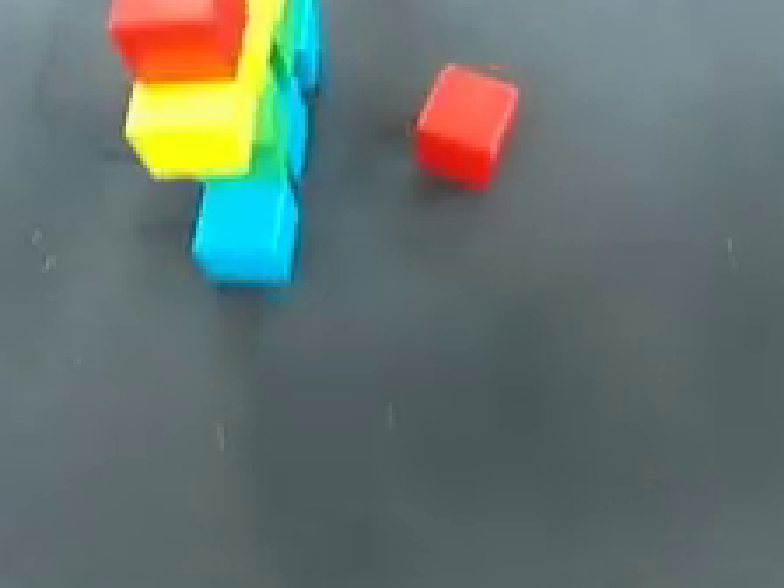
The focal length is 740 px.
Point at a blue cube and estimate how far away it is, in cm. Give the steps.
Location: (246, 218)
Endpoints: (194, 231), (295, 231)
Span in pixels = 295 - 194 = 101 px
True span ≈ 3.6 cm
Distance from the camera = focal length × true span / span in pixels = 740 × 3.6 / 101 = 26.4 cm
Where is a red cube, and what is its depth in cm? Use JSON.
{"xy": [467, 120], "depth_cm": 25.5}
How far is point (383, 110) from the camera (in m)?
0.29
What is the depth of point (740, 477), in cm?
24.6
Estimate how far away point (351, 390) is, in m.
0.27
